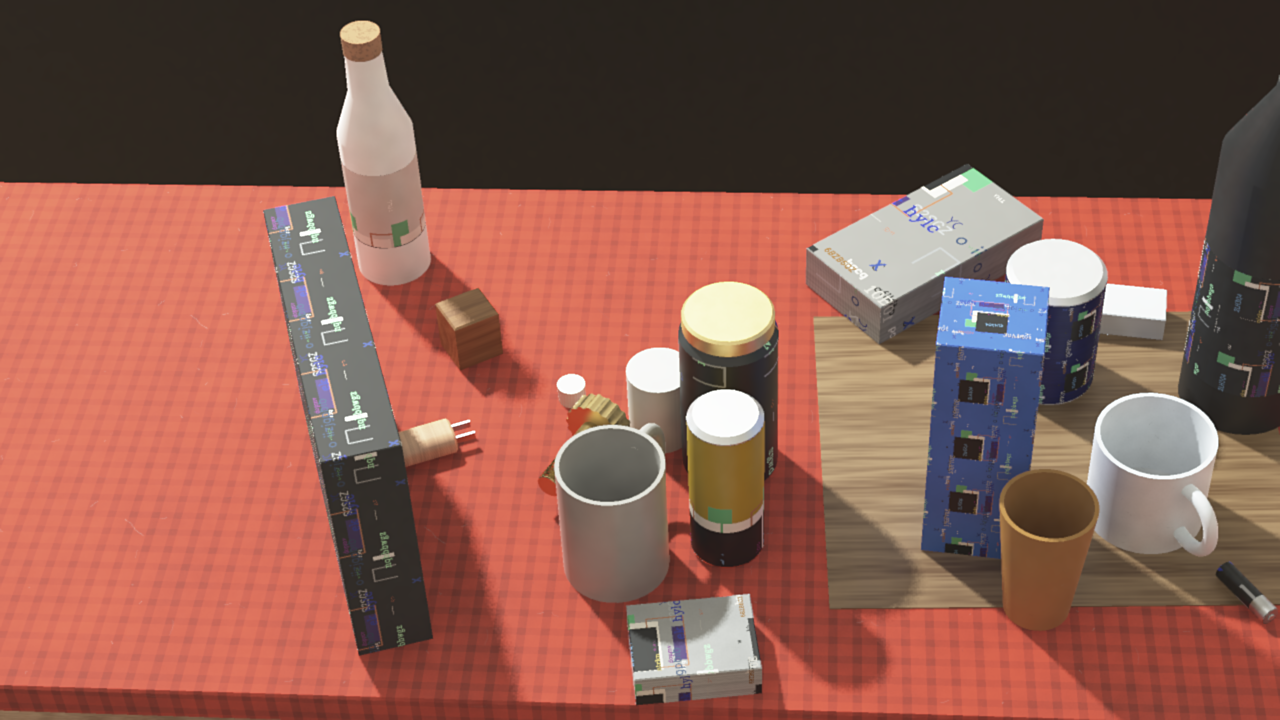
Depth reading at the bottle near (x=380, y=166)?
about 5.7 feet

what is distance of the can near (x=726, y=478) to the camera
about 4.9 feet

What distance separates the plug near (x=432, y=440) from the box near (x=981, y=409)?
about 1.4 feet

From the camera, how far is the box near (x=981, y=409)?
about 4.8 feet

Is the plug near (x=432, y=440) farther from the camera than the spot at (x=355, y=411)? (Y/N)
Y

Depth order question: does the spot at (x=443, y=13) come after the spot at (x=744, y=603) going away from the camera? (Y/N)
Y

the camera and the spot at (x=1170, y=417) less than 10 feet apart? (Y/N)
Y

